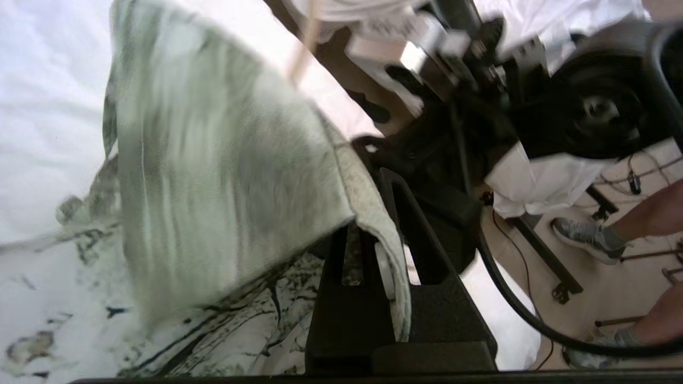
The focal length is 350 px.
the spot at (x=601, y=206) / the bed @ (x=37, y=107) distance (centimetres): 221.1
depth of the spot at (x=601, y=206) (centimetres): 178.3
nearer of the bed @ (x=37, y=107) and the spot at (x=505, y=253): bed @ (x=37, y=107)
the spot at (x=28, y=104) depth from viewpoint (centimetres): 38.2
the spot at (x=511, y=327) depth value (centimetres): 46.4
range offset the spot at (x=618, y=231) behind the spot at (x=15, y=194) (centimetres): 107.7
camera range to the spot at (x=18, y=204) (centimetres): 33.1
